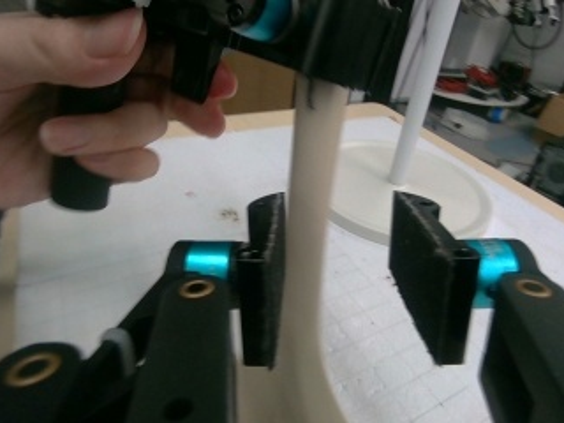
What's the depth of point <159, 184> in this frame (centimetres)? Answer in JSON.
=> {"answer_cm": 39.6}
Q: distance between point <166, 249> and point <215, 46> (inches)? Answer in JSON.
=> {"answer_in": 8.0}
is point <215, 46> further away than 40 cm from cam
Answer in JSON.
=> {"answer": false}
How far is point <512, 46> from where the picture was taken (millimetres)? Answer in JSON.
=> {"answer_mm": 2846}
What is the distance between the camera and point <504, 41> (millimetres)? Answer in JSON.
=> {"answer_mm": 2778}
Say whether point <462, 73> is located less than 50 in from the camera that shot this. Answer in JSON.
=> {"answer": false}
